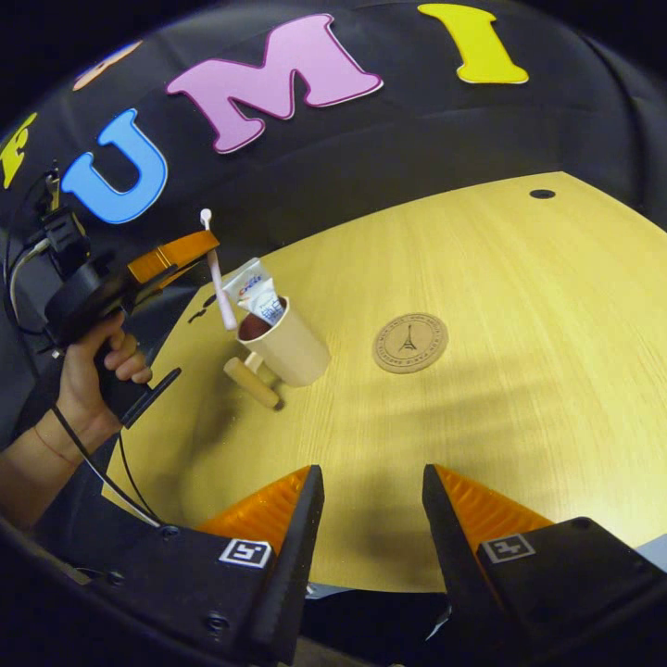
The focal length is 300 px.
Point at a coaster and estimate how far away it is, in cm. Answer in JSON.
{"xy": [411, 339], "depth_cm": 34.8}
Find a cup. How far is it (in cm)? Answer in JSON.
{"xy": [287, 348], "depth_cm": 32.5}
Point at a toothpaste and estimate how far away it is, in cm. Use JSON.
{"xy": [250, 293], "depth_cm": 29.6}
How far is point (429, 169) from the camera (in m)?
0.543
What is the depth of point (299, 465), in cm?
28.9
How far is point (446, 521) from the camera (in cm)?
9.3
